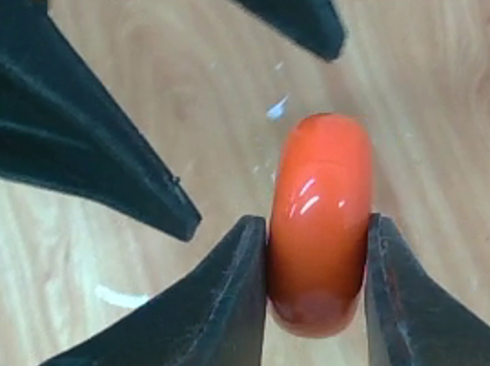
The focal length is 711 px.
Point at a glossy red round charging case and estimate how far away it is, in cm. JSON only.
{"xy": [319, 188], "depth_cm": 13.8}
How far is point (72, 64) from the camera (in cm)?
16.2
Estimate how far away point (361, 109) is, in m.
0.43
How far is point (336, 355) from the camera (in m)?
0.39
